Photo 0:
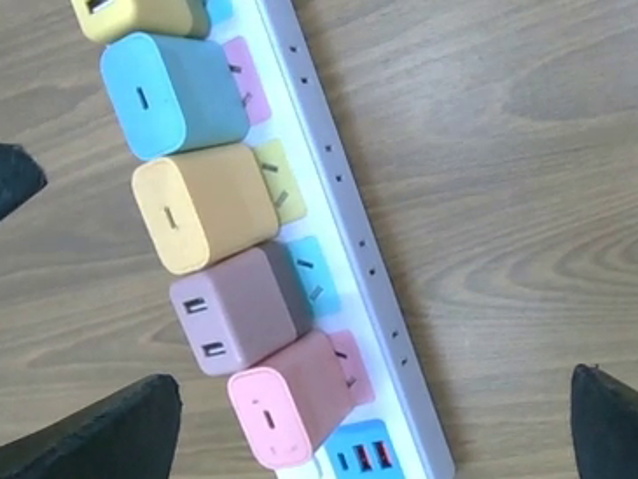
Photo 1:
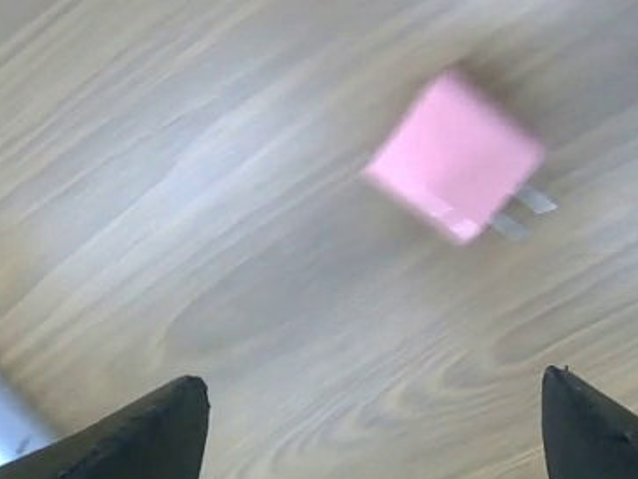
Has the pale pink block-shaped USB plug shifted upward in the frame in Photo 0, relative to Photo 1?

no

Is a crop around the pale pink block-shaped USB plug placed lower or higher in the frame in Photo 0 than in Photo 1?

lower

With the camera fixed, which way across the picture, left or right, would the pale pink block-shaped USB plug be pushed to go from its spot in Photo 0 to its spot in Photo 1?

right

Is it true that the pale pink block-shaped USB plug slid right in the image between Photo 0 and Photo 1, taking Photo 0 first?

yes

